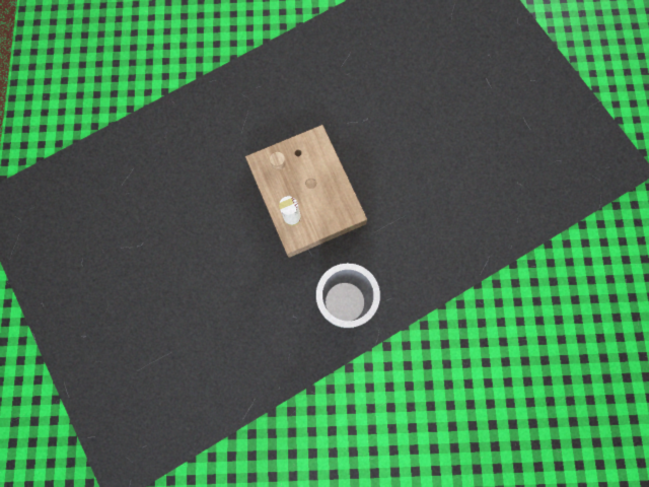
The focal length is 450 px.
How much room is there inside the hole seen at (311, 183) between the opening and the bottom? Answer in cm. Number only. 0.3
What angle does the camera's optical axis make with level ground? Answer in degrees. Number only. 78
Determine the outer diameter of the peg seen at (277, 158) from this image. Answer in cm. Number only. 1.3
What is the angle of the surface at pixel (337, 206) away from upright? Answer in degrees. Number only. 90
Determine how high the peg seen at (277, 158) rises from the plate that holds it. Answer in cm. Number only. 1.1
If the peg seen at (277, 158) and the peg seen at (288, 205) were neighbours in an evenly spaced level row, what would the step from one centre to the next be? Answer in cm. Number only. 5.5
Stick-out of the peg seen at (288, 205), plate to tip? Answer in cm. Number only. 3.9
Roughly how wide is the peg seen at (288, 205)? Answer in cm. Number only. 1.6
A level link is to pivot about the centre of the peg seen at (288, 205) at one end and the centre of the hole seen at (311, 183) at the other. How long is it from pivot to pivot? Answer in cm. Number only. 3.7
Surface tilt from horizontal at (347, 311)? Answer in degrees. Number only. 0
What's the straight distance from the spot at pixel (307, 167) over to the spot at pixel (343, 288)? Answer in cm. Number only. 11.7
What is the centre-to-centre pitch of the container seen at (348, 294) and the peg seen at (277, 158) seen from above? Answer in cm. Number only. 14.3
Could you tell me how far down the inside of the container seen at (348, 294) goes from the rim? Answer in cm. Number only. 7.5
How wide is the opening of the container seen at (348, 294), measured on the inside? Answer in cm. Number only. 3.9
